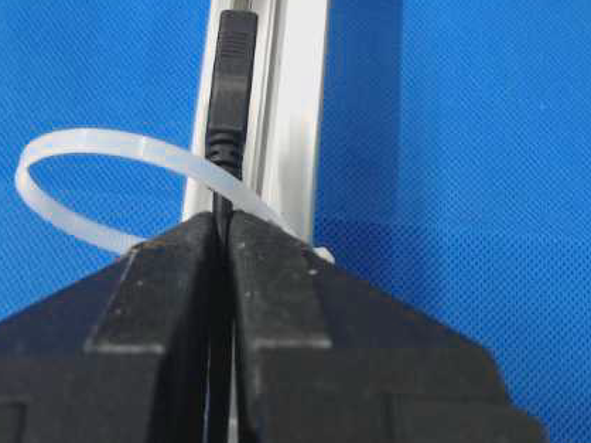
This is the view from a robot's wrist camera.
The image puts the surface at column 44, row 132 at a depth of 23.9 centimetres.
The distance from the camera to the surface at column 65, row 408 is 7.2 centimetres.
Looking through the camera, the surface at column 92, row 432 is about 6.9 centimetres away.
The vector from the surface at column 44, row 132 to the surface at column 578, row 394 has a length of 14.8 centimetres.
